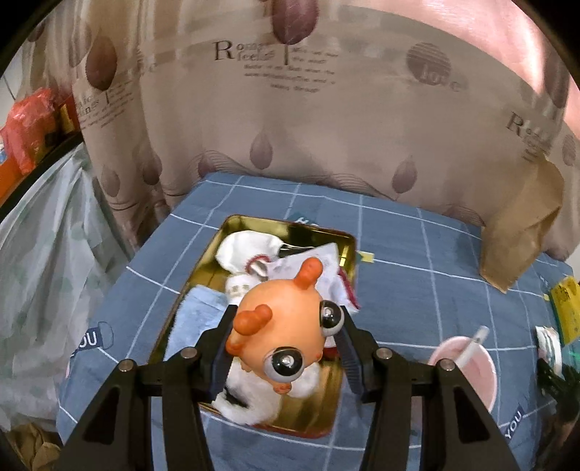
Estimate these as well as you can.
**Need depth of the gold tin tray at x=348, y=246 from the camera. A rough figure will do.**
276 mm or so.

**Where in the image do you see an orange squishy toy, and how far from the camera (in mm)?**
x=283, y=326, 86 mm

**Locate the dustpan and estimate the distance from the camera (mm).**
I don't see any dustpan in this image.

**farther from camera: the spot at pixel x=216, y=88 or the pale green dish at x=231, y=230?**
I don't see the pale green dish anywhere in the frame.

